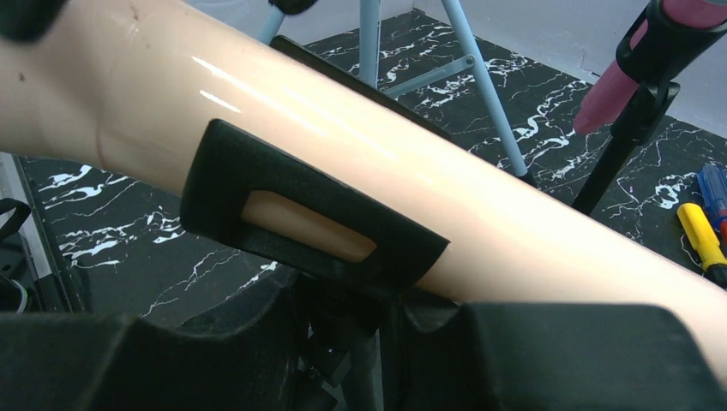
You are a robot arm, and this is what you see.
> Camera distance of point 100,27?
2.4 in
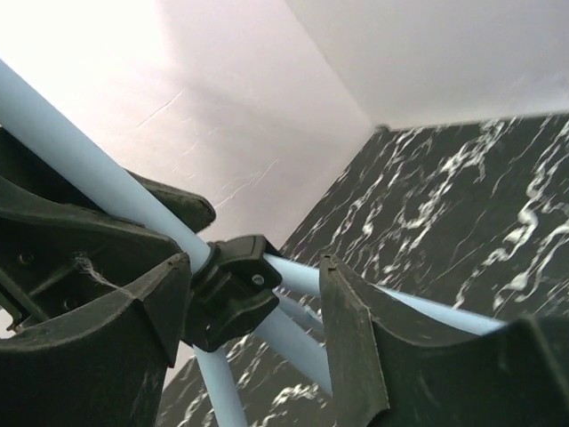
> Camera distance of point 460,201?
20.2 in
